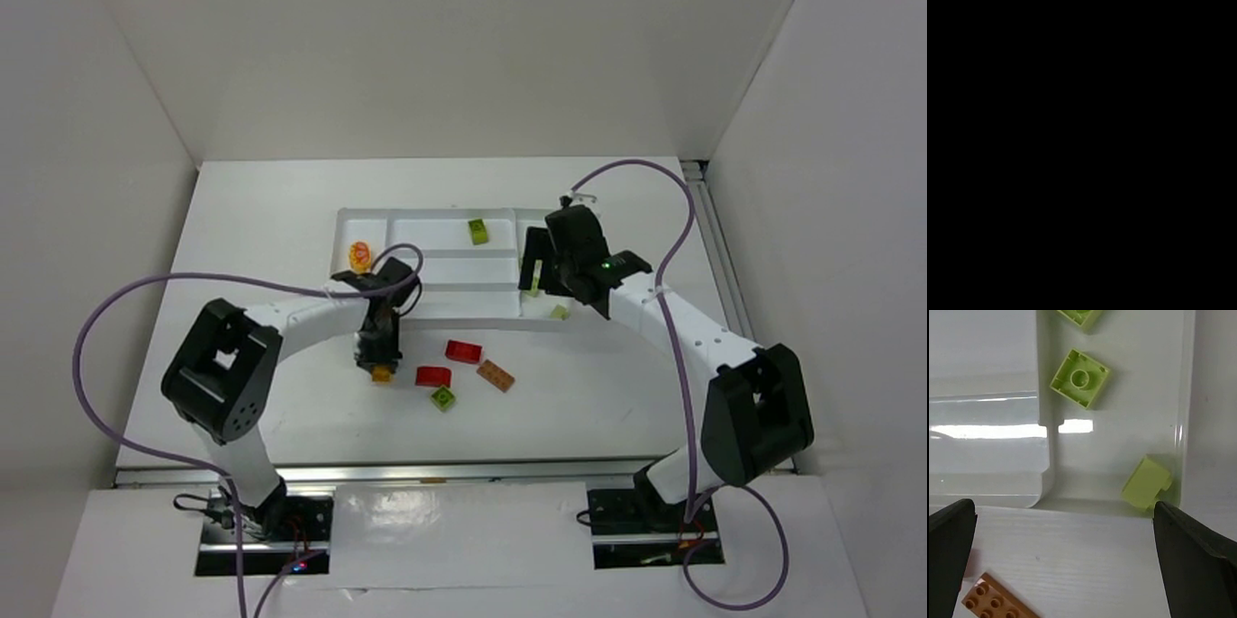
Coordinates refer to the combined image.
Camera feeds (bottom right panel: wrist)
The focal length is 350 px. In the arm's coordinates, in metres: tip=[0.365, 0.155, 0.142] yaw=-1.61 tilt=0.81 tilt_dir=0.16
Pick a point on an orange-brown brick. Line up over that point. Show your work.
Orange-brown brick: at (1003, 611)
Going straight down, the gripper lands at: (1103, 475)
Offset right in the picture ≈ -0.083 m
Offset up in the picture ≈ -0.114 m
Picture right, in the arm's axes = (cos(yaw), sin(yaw)) = (cos(-1.61), sin(-1.61)) = (-0.039, -0.999)
Picture up, in the arm's axes = (-sin(yaw), cos(yaw)) = (0.999, -0.039)
Move = offset right × picture right + offset up × picture up = -0.083 × (-0.039, -0.999) + (-0.114) × (0.999, -0.039) = (-0.111, 0.087) m
Goal = tip + move = (0.365, 0.155) + (-0.111, 0.087) = (0.254, 0.242) m
Distance to move = √((-0.111)² + 0.087²) = 0.141 m
Lined up already (within 0.02 m)? 0.141 ≥ 0.02, so no
